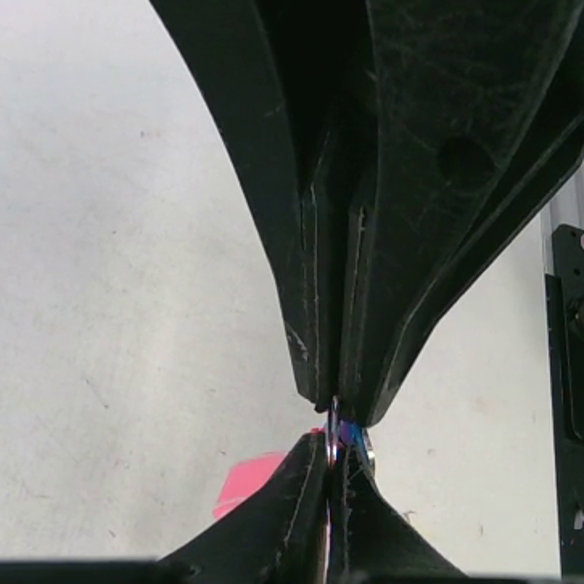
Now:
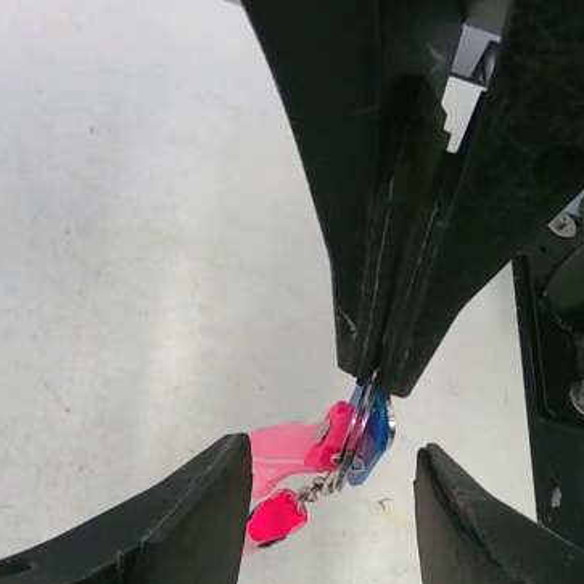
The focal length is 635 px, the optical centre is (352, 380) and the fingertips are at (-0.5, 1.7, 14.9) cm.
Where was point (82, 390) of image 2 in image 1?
[122, 387]
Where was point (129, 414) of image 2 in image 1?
[165, 413]
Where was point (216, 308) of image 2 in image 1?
[252, 313]
